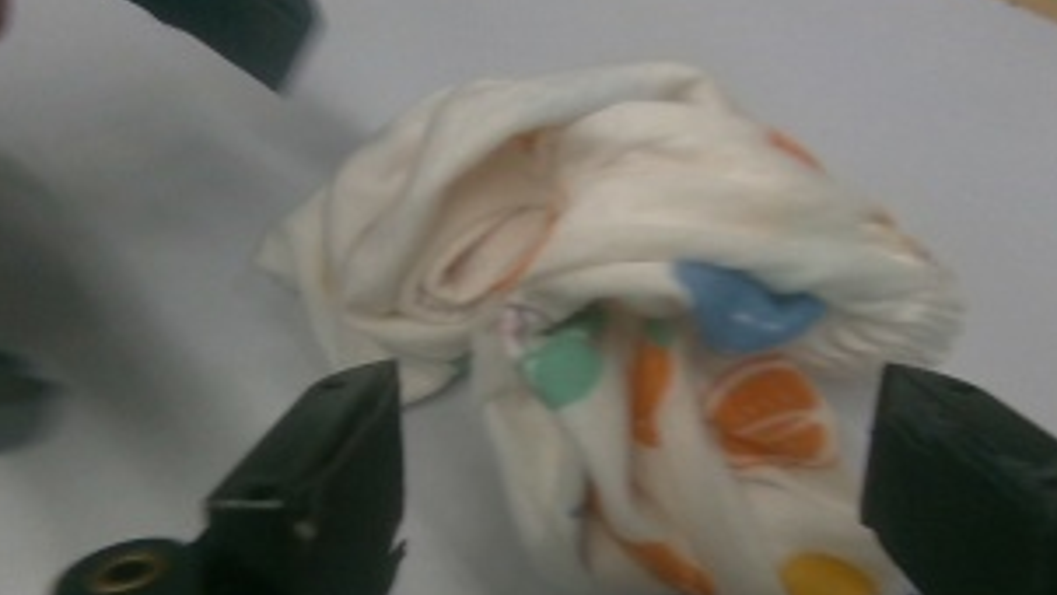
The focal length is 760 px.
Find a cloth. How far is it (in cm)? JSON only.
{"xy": [642, 306], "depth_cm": 11.8}
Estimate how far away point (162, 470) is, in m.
0.159
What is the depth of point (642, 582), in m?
0.133
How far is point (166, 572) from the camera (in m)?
0.065
